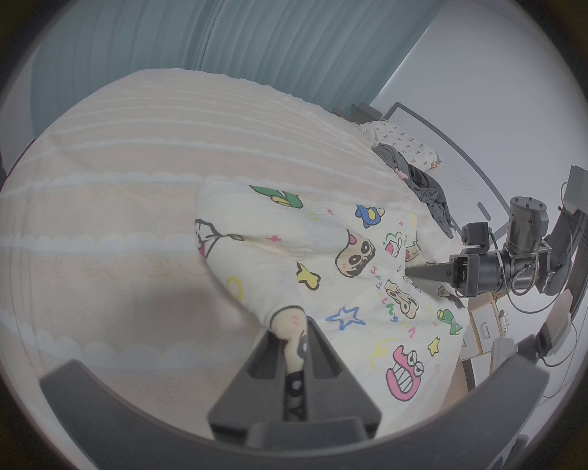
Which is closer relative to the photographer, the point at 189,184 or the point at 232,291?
the point at 232,291

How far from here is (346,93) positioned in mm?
1262

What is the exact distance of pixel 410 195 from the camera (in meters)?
0.510

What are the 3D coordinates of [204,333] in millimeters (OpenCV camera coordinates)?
(-53, 59, 79)

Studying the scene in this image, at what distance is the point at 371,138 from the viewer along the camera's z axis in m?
1.055

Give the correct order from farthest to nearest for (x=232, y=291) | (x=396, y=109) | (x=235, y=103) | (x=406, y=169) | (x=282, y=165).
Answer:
(x=396, y=109), (x=406, y=169), (x=235, y=103), (x=282, y=165), (x=232, y=291)

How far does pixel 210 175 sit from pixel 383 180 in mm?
472

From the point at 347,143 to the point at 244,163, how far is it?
48.5 cm

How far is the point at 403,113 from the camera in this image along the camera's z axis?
42.69 inches

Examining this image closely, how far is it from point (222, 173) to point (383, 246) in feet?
0.664

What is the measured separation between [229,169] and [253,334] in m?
0.171

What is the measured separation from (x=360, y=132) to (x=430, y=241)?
998mm

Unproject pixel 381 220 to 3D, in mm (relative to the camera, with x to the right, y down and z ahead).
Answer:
(105, -17, 175)

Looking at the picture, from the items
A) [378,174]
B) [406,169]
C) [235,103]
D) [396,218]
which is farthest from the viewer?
[406,169]

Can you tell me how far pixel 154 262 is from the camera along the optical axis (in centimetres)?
8.8

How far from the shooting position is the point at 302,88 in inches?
42.29

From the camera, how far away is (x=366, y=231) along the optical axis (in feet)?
0.530

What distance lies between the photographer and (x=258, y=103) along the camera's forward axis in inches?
15.86

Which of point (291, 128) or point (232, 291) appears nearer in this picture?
point (232, 291)

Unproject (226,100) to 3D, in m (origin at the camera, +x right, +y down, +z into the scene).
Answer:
(-0.180, -0.362, 0.327)

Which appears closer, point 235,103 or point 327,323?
point 327,323

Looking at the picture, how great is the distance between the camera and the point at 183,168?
14.5 centimetres

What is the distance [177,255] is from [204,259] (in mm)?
20
